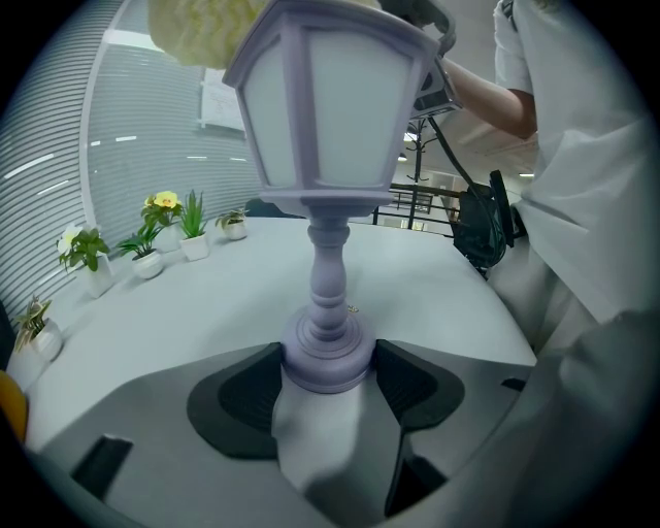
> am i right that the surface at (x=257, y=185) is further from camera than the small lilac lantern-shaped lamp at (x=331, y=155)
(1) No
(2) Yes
2
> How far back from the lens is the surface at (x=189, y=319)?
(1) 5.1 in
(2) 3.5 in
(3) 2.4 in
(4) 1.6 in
1
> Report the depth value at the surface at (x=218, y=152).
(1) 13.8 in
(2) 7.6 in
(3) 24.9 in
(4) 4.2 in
3
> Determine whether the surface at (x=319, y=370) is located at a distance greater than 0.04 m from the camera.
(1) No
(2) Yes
2
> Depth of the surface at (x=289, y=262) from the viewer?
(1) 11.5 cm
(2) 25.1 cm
2
